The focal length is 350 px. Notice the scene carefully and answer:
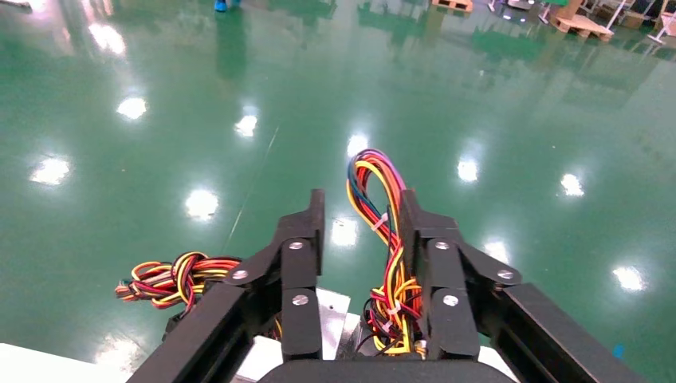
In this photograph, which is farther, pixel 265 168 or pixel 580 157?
pixel 580 157

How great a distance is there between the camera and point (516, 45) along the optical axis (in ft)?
13.05

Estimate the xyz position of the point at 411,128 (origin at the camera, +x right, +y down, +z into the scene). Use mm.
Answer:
(480, -448, 2342)

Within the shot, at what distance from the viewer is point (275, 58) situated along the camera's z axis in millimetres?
2832

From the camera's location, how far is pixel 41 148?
5.819ft

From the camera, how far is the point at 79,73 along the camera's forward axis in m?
2.31

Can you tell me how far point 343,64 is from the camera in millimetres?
2921

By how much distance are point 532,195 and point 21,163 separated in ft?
8.82

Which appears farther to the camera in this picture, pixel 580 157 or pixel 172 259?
pixel 580 157

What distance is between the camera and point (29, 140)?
5.925ft

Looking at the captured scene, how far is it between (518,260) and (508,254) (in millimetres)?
51

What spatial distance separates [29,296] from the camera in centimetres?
126.4

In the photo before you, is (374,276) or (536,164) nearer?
(374,276)

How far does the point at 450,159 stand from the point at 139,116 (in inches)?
75.02

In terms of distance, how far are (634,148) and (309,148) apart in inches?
92.84

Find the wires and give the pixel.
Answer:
[382, 232]

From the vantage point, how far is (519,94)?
293.8 cm

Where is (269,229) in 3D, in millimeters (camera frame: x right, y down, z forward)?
(-331, 157, 1612)
